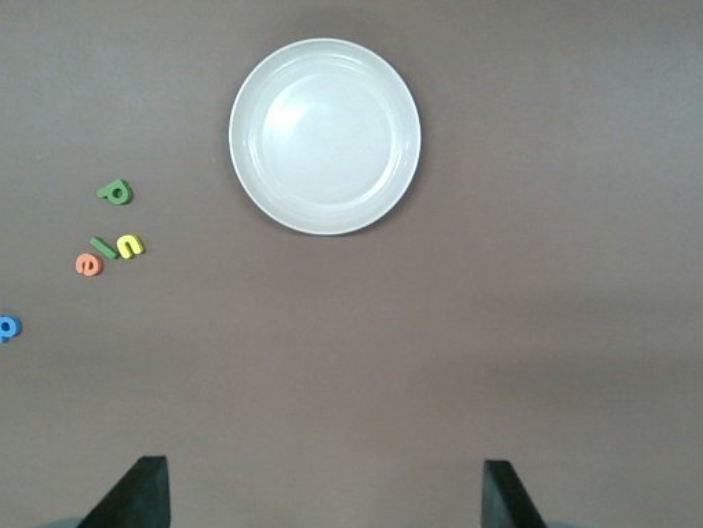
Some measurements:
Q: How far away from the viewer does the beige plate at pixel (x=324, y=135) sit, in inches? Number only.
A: 22.7
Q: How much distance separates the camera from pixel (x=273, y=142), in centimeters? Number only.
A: 57.8
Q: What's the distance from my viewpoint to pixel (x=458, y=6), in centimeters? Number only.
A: 55.3
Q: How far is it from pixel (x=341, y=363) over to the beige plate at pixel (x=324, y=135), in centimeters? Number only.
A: 25.9
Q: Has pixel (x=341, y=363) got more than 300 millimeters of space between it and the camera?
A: Yes.
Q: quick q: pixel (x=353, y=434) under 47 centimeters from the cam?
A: No.
